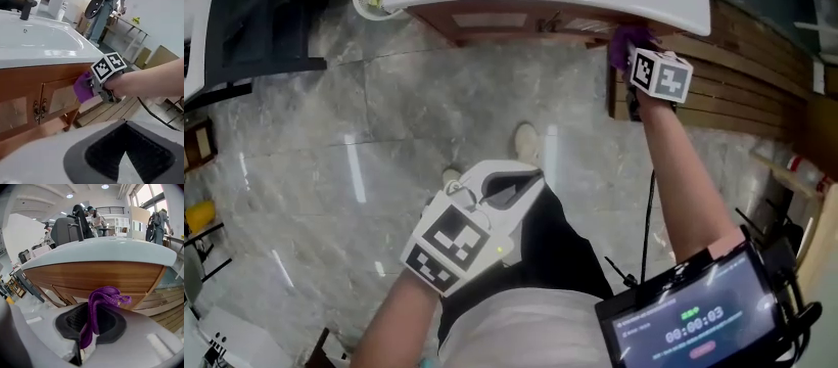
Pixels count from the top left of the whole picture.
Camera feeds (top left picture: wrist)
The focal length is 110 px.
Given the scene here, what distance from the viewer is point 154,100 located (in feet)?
6.831

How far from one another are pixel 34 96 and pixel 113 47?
2607mm

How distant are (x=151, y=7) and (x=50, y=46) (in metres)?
2.681

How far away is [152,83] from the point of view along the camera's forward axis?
0.257m

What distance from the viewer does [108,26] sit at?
2.442 meters

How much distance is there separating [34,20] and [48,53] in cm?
34.3

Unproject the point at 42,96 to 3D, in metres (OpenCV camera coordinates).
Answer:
(-0.194, 0.022, 0.434)

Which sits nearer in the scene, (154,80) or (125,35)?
(154,80)

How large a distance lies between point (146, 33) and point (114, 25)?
38.40 inches

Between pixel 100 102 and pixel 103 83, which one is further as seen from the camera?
pixel 100 102

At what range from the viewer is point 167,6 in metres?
1.555

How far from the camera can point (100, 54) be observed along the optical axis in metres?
0.526

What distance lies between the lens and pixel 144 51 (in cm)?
228.6

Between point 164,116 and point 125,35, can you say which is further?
point 125,35

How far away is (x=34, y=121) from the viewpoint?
1.682 feet

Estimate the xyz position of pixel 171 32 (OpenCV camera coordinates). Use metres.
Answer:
(1.732, -1.300, 1.733)

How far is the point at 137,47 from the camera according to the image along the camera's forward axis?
206.3 centimetres
